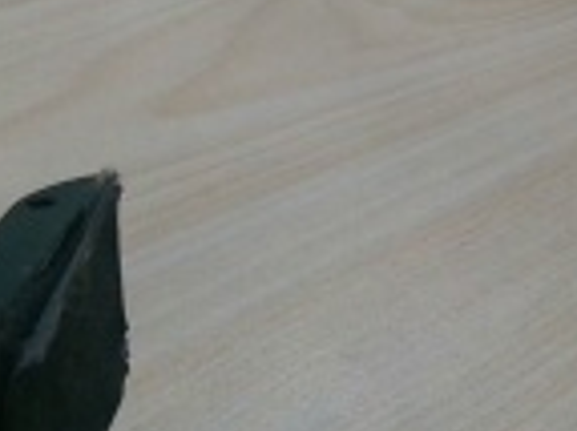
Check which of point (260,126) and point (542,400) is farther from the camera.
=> Point (260,126)
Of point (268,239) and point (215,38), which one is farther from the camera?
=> Point (215,38)
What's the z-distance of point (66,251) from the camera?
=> ~84 mm
